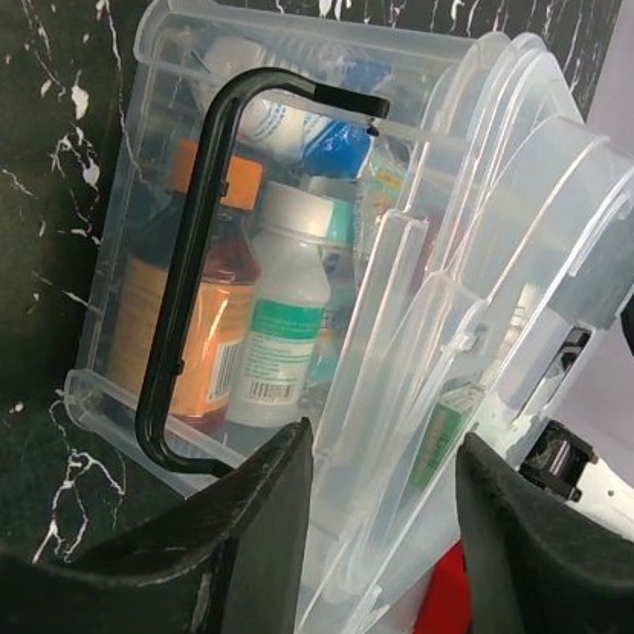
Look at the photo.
To be in line with the white bottle at pixel (294, 217), the fingertips should slide 2.9 cm left.
Ignoring sideways offset, the white bottle at pixel (294, 217) is ahead of the fingertips along the gripper's pointing direction by 7.5 cm.
